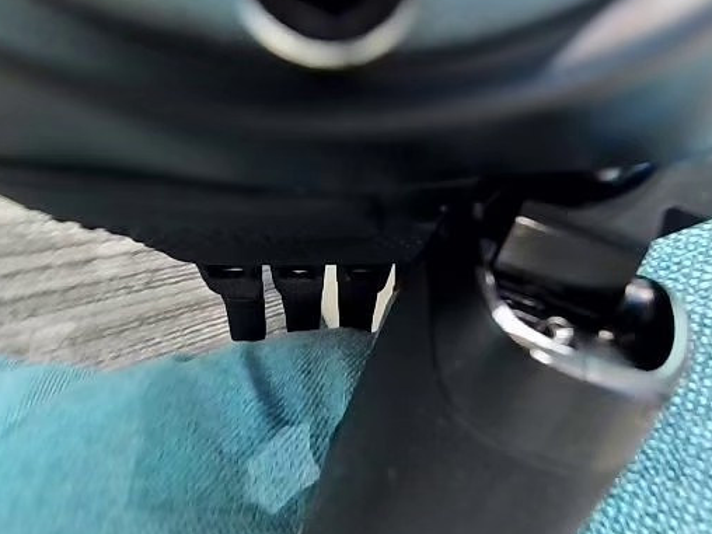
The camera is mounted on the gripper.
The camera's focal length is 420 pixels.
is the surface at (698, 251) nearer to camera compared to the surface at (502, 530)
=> nope
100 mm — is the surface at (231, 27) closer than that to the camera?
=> yep
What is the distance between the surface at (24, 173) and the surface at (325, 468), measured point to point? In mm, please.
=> 69
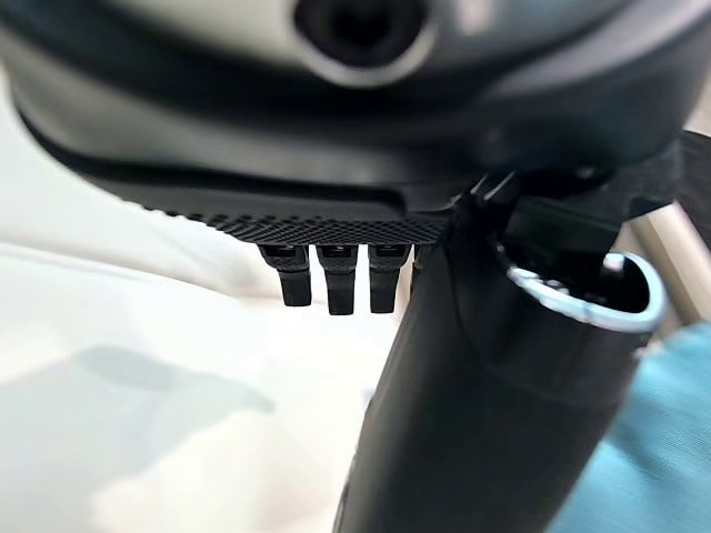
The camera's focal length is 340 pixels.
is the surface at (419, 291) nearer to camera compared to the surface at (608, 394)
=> nope
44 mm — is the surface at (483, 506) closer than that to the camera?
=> nope
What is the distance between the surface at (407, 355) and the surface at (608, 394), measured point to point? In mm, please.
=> 40
